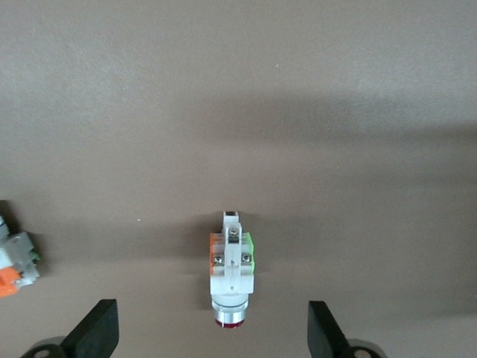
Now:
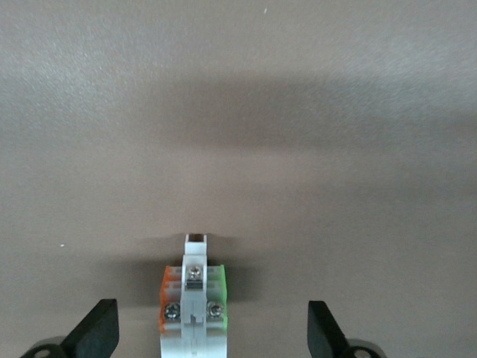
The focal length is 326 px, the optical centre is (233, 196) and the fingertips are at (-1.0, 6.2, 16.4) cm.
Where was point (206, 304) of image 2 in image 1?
[241, 253]
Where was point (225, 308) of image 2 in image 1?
[252, 257]
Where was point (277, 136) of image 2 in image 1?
[289, 138]
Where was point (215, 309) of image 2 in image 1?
[246, 257]
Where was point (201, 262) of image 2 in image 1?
[237, 226]
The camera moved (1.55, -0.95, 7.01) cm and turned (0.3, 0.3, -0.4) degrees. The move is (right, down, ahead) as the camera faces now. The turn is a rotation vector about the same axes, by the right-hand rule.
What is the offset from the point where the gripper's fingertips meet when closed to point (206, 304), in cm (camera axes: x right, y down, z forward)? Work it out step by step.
Same point in image 1: (241, 253)
Lens distortion: small
With the camera's turn undone = (241, 253) rotated by (-0.3, -0.3, 0.4) degrees = (239, 255)
Disparity in y = 255 − 304 = -49 px
Pixels from centre = 255 − 196 = 59 px
Depth = (focal length × move down − pixels from centre × move ahead) / disparity = (326 × (-0.95) − 59 × 7.01) / (-49) = (-309.7 − 413.59) / (-49) = -723.29 / (-49) = 14.8 cm
Right of the camera = (x − centre x) × depth / focal length = (206 − 233) × 14.8 / 326 = -1.2 cm
Down from the camera = (y − centre y) × depth / focal length = (304 − 196) × 14.8 / 326 = 4.9 cm
From the fingertips = (right, down, depth) − fingertips = (-1.2, 4.9, 14.8) − (-1.0, 6.2, 16.4) = (-0.2, -1.3, -1.6) cm
Between the fingers? maybe
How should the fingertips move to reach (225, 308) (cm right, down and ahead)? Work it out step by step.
Same point in image 1: (252, 257)
Lens distortion: small
With the camera's turn undone = (252, 257) rotated by (-0.3, -0.3, 0.4) degrees = (250, 259)
Disparity in y = 259 − 308 = -49 px
Pixels from centre = 259 − 196 = 63 px
Depth = (focal length × move down − pixels from centre × move ahead) / disparity = (326 × (-0.95) − 63 × 7.01) / (-49) = (-309.7 − 441.63) / (-49) = -751.33 / (-49) = 15.3 cm
Right of the camera = (x − centre x) × depth / focal length = (225 − 233) × 15.3 / 326 = -0.4 cm
Down from the camera = (y − centre y) × depth / focal length = (308 − 196) × 15.3 / 326 = 5.3 cm
From the fingertips = (right, down, depth) − fingertips = (-0.4, 5.3, 15.3) − (-1.0, 6.2, 16.4) = (0.6, -0.9, -1.1) cm
Between the fingers? maybe
